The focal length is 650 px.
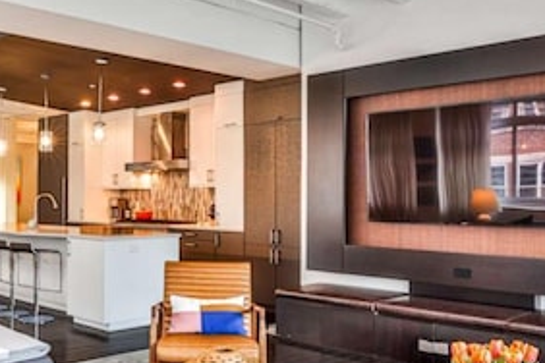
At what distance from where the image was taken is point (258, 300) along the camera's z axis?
7402 mm

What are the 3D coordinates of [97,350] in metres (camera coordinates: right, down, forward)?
(-1.49, 1.45, 5.29)

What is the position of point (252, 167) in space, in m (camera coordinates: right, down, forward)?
(-0.26, -0.16, 7.50)

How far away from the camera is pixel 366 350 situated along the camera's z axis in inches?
221

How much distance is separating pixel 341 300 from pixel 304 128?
6.57 feet

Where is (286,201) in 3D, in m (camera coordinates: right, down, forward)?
(0.13, 0.23, 7.14)

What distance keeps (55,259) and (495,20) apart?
4872 mm

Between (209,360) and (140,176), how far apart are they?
6.98 meters

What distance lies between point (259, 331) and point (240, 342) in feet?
0.52

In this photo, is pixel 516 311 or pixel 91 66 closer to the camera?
pixel 516 311

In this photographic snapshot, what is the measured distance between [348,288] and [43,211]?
617cm

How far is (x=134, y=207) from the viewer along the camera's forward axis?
9855mm

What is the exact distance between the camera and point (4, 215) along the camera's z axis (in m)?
10.8

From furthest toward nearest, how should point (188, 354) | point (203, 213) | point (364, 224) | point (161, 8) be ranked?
point (203, 213) → point (364, 224) → point (161, 8) → point (188, 354)

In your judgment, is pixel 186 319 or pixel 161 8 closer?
pixel 186 319

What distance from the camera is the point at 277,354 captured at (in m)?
5.57

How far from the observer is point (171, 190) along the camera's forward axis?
9448 millimetres

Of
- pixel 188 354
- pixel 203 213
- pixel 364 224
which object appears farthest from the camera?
pixel 203 213

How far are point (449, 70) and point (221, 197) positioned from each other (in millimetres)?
3058

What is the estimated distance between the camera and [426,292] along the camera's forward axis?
19.9ft

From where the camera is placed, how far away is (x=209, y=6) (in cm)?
587

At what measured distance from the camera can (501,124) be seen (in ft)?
18.5

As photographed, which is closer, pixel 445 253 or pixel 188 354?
pixel 188 354
